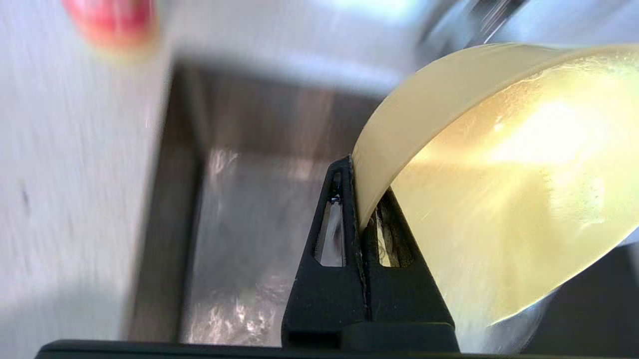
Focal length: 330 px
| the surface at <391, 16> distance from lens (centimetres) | 33.5 |
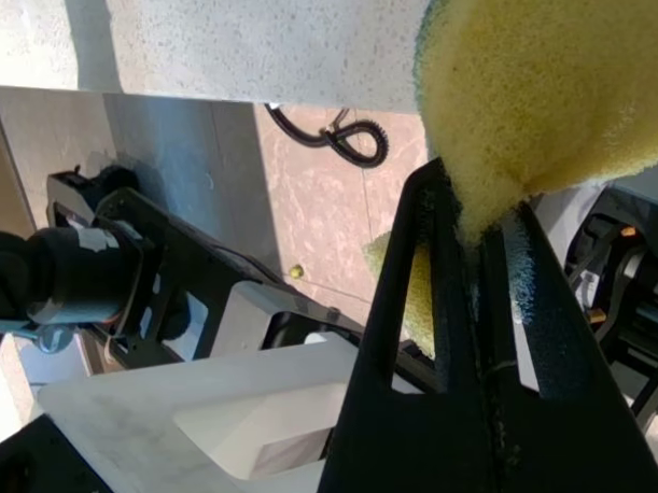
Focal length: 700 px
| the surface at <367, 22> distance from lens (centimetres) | 36.9 |
